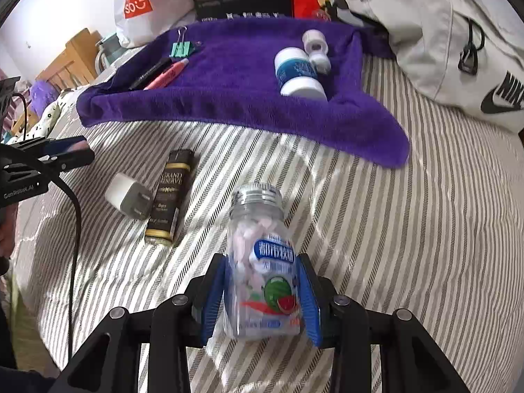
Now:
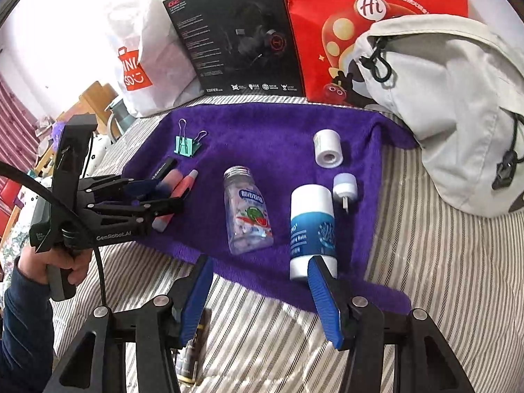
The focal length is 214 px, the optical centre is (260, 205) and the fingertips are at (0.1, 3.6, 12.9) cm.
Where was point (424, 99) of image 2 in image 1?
[394, 6]
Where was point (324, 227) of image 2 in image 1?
[300, 64]
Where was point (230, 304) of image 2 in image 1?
[221, 146]
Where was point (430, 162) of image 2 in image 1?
[404, 62]
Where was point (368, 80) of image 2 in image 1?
[351, 1]
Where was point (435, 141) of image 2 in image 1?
[406, 46]
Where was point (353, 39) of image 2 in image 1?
out of view
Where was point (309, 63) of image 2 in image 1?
out of view
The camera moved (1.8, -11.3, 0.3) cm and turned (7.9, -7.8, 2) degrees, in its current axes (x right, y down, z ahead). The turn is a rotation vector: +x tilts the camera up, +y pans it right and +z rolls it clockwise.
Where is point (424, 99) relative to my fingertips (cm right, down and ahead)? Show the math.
Same point in image 1: (394, 6)
Lens distortion: too large to triangulate
Depth by eye ~ 12.3 cm
Right of the camera ~ 13.8 cm
Down from the camera ~ -8.9 cm
From the fingertips = (right, down, depth) - fingertips = (13.8, -8.9, 12.3) - (0.1, 3.6, 12.9) = (13.7, -12.5, -0.6) cm
If I closed now, would that point be between the fingertips? no
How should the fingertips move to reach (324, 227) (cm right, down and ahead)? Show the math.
Same point in image 1: (300, 64)
Lens distortion: too large to triangulate
Depth by eye ~ 15.1 cm
Right of the camera ~ 4.7 cm
Down from the camera ~ 1.6 cm
From the fingertips = (right, down, depth) - fingertips = (4.7, 1.6, 15.1) - (0.1, 3.6, 12.9) = (4.6, -2.0, 2.2) cm
If I closed now, would that point be between the fingertips? no
